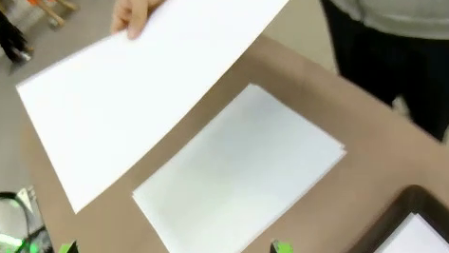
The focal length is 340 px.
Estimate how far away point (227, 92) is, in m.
0.62
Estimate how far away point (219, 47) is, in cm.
33.4
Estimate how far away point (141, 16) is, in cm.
41.4
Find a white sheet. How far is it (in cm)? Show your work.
Location: (259, 155)
Edge pixels: (164, 243), (301, 116)
Size in pixels = √((301 - 164)² + (243 - 116)²) = 187 px
Actual size ≈ 29.5 cm
Depth = focal length · actual size / size in pixels = 340 · 29.5 / 187 = 53.6 cm
